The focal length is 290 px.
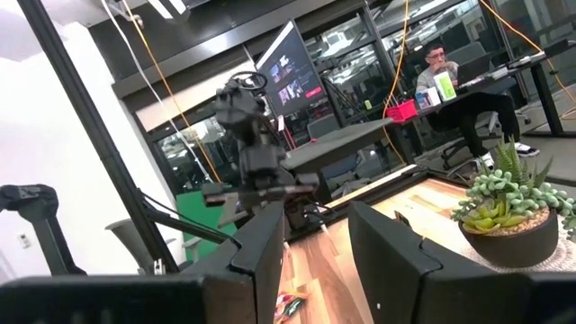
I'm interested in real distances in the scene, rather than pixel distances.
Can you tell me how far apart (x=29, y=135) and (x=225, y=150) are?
6.406ft

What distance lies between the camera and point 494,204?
35.0cm

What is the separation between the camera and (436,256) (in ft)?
0.212

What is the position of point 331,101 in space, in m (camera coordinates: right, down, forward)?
(0.161, -0.260, 1.256)

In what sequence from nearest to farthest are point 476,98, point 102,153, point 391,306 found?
point 391,306 < point 102,153 < point 476,98

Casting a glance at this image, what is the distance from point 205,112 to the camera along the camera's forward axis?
149.67 inches

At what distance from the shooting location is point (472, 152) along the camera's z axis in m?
2.867

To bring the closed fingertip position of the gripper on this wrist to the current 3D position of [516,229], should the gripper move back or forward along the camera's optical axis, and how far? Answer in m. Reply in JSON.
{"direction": "forward", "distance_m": 0.215}

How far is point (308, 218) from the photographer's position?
0.791 meters

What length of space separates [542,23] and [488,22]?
0.763 meters

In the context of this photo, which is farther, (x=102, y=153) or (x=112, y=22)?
(x=112, y=22)

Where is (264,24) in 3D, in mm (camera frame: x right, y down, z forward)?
(-362, -1650, 3511)

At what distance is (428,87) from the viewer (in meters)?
2.479

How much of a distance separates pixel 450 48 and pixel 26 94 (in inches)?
191.23

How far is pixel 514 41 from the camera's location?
3.854m

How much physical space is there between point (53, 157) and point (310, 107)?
2779mm

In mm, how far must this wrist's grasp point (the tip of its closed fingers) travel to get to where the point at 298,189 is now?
368

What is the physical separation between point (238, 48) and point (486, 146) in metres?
3.019

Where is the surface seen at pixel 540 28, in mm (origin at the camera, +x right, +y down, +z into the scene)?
(3318, -1799, 3915)

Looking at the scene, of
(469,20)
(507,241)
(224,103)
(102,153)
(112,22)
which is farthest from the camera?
(469,20)

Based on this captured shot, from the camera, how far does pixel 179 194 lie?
3889 millimetres

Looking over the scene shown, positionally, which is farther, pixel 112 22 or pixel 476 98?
pixel 112 22

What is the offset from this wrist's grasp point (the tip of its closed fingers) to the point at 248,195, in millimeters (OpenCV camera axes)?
(-79, 33, 334)

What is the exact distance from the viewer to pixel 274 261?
0.268 ft

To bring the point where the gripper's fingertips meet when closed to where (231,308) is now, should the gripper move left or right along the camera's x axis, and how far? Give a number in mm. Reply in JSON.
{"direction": "left", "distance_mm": 20}

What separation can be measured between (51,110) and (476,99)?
13.490ft
